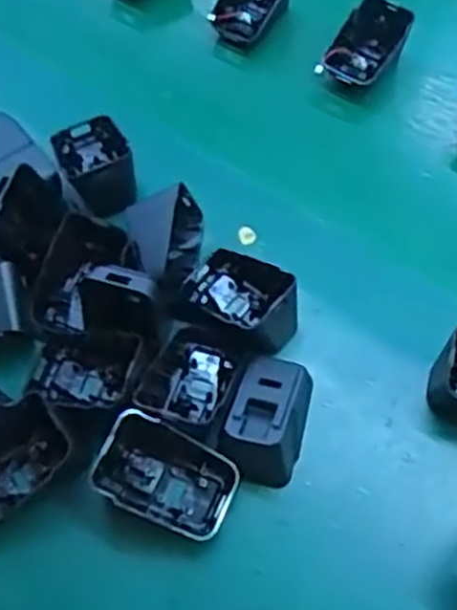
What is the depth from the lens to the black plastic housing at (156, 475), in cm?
39.1
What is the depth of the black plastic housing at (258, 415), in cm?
40.7
